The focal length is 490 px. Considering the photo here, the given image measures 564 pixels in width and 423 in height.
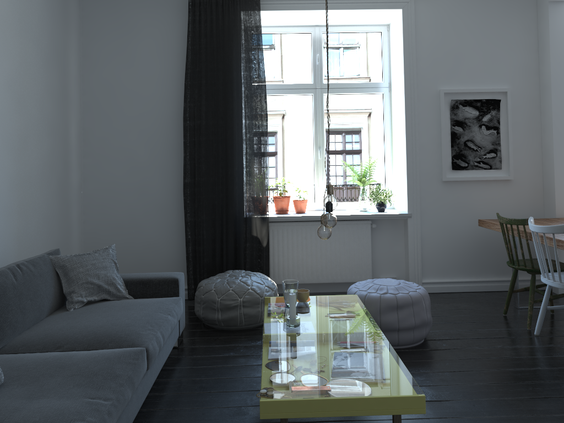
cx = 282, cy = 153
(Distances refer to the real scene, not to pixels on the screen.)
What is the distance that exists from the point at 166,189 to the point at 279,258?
1268 millimetres

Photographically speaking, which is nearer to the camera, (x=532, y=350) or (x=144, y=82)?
(x=532, y=350)

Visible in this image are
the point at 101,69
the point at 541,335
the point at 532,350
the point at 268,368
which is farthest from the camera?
the point at 268,368

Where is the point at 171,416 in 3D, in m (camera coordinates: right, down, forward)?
(-0.55, 1.32, 2.43)

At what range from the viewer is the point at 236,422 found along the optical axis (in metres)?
2.36

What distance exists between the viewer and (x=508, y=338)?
3.42m

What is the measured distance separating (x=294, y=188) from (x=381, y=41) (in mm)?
1846

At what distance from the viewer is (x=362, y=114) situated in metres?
5.20

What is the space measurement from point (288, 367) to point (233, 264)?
602 centimetres

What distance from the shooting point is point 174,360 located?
315cm

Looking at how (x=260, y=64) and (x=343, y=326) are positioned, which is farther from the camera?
(x=343, y=326)

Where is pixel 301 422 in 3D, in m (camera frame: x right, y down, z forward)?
(0.09, 1.30, 2.35)

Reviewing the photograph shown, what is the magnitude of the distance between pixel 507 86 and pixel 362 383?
6.30 m

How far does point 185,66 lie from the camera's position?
469cm

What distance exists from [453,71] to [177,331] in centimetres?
344

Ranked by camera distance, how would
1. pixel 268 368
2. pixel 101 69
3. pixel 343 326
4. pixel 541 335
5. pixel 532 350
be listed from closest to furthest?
pixel 532 350
pixel 541 335
pixel 101 69
pixel 343 326
pixel 268 368

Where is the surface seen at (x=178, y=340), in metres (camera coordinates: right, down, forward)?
(-0.72, 1.30, 3.38)

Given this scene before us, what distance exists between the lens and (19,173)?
11.4 feet

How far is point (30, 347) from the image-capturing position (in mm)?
2427

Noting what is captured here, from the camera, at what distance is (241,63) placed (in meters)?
4.55

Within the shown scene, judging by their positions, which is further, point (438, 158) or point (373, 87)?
point (373, 87)

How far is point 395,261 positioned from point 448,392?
2.18 meters

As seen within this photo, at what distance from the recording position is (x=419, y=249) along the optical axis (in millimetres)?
4663
